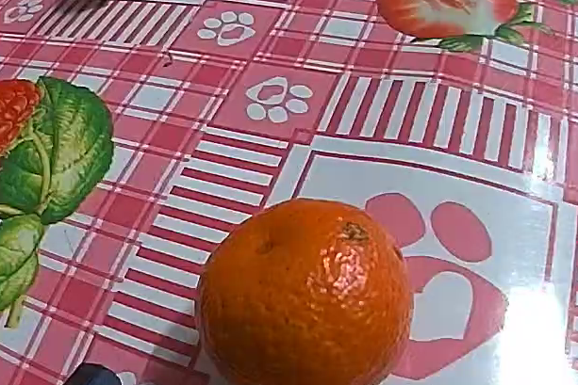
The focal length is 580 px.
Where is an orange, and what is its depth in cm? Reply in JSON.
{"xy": [304, 296], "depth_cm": 8.9}
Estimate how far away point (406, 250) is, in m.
0.130
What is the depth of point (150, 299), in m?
0.124
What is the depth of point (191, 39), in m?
0.177
